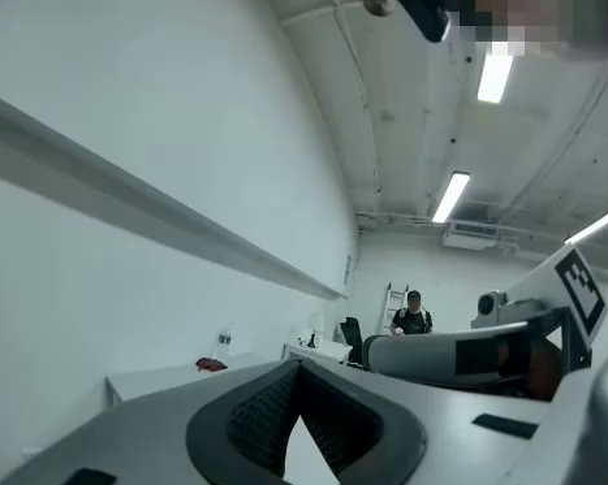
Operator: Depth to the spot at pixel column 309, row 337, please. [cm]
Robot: Its depth is about 179.3 centimeters.
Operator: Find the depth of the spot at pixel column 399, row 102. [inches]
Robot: Depth: 56.0 inches.
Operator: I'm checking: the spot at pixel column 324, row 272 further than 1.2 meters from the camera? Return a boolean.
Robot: true
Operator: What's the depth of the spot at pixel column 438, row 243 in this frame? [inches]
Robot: About 128.3 inches.
